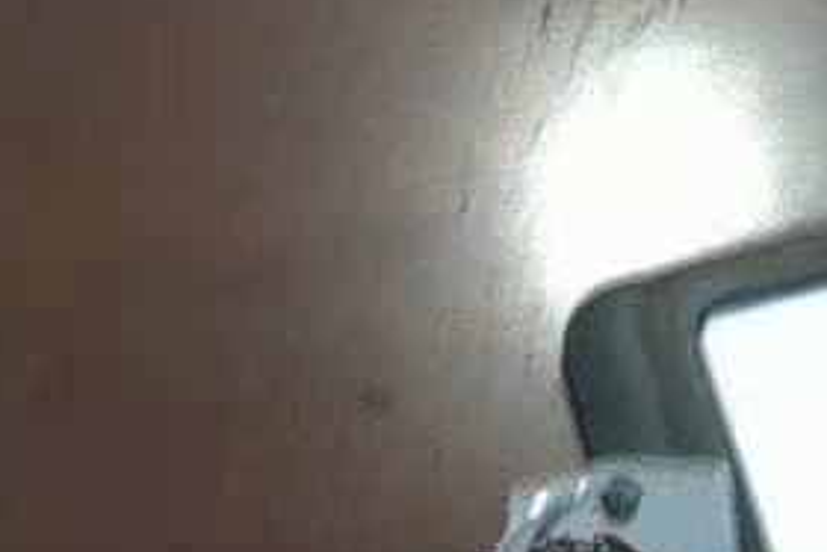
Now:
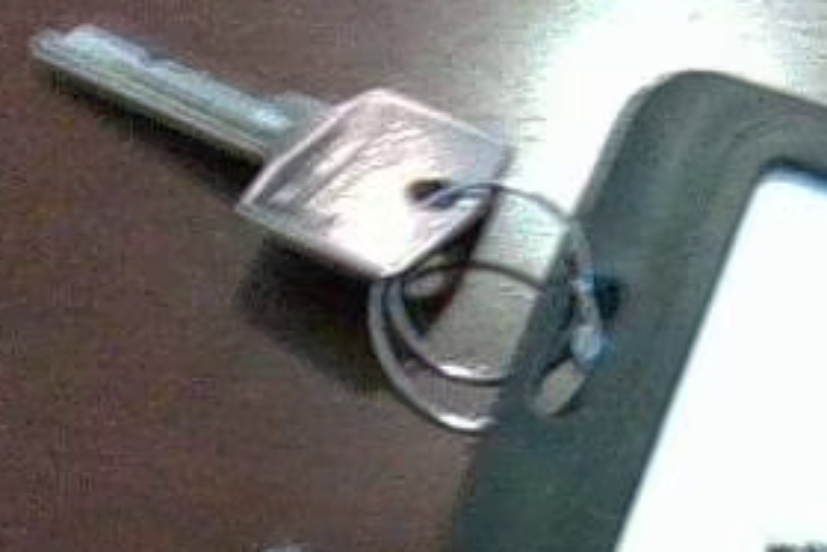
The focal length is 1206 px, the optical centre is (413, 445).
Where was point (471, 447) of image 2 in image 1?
moved
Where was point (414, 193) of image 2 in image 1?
moved
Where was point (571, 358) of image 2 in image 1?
moved
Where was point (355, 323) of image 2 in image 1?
moved
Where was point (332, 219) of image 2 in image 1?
moved
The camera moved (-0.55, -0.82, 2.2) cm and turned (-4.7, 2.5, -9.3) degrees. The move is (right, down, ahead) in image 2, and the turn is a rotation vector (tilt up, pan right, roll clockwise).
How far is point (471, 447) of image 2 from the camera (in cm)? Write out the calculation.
Same point in image 1: it moved, so can't triangulate
Estimated depth: about 11.9 cm
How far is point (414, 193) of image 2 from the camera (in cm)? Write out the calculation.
Same point in image 1: it moved, so can't triangulate
Estimated depth: about 12.0 cm
